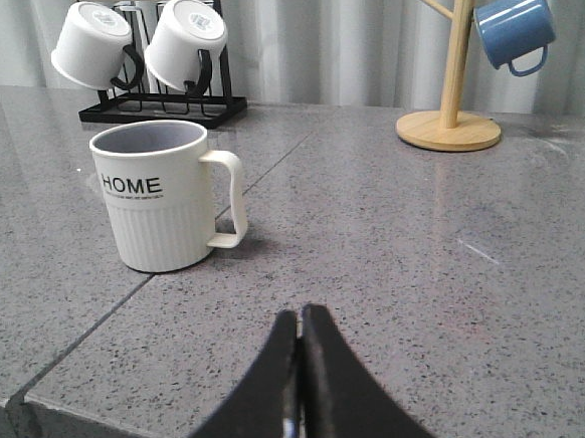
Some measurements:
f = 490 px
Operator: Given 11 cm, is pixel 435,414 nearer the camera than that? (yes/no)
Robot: No.
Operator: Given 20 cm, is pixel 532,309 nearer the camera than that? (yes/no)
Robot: No.
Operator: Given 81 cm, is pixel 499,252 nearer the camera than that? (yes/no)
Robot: Yes.
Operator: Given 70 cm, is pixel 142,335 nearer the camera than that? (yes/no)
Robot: Yes.
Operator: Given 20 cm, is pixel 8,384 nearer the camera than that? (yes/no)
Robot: No.
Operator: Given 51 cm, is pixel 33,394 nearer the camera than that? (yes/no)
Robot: Yes.
